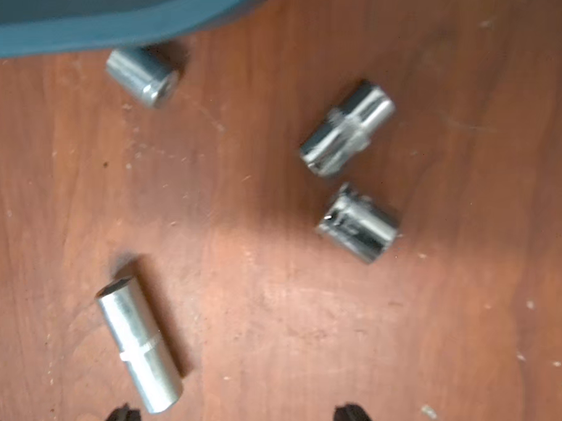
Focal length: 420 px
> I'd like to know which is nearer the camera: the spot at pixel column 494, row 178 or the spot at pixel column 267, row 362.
The spot at pixel column 494, row 178.
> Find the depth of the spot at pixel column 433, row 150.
5.5 inches.
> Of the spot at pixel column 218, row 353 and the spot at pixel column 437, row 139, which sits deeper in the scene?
The spot at pixel column 218, row 353.
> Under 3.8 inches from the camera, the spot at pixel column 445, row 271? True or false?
False.
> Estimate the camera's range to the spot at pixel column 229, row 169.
5.8 inches.
